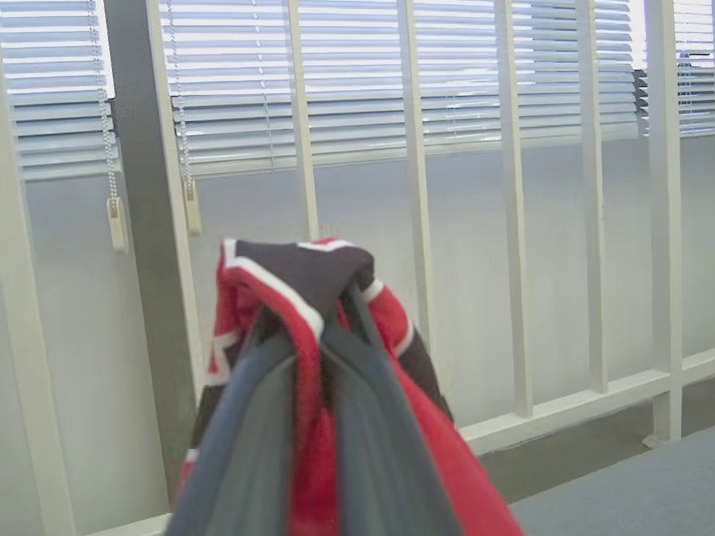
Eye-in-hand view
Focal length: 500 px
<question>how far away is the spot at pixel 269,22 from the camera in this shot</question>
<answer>71.4 centimetres</answer>
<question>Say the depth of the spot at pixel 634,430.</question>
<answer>113.7 centimetres</answer>
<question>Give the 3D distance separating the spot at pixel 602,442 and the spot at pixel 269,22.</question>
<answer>104.0 centimetres</answer>
